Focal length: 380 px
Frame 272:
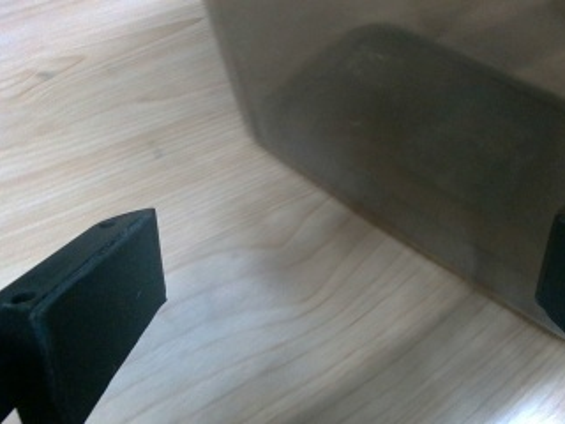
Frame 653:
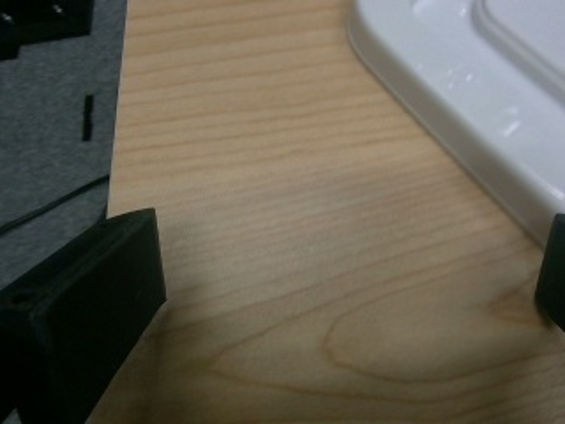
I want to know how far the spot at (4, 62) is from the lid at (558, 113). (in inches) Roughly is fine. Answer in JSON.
{"result_in": 53}

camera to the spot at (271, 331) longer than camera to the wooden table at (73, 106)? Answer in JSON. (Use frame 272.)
{"result": false}

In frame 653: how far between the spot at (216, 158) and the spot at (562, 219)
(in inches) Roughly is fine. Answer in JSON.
{"result_in": 4}

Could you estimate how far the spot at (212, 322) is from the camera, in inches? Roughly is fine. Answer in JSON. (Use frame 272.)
{"result_in": 6}

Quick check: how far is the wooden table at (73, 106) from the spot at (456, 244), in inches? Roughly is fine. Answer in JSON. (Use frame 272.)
{"result_in": 8}

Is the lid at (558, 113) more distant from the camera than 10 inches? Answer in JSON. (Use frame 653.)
{"result": false}

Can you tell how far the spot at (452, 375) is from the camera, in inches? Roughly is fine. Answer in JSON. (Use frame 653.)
{"result_in": 3}

